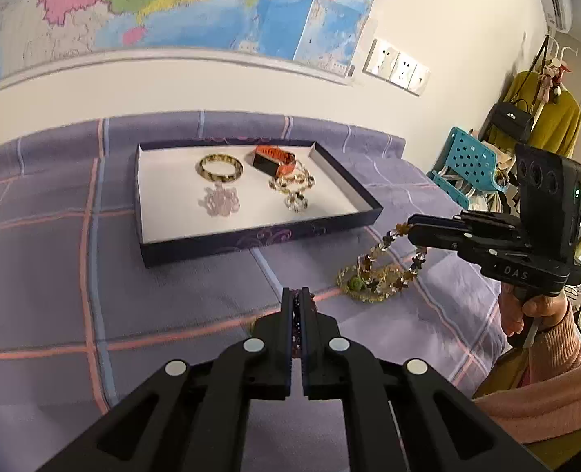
The range from the camera to point 468,82 is 62.2 centimetres.
Point 113,210 sits 22.6 centimetres from the camera.
The z-distance from the camera to point 412,229 is 18.6 centimetres.
From the camera's viewpoint, the closer of point 436,85 and point 132,232 is point 132,232.
The camera sees point 314,236 at a depth of 28.9 centimetres.
